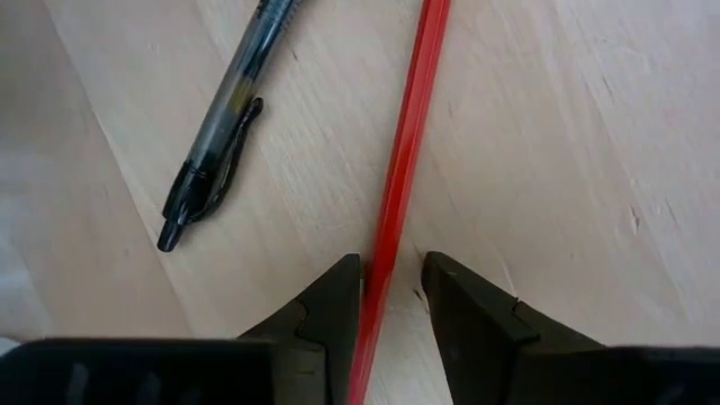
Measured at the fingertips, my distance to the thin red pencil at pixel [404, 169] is 3 centimeters.
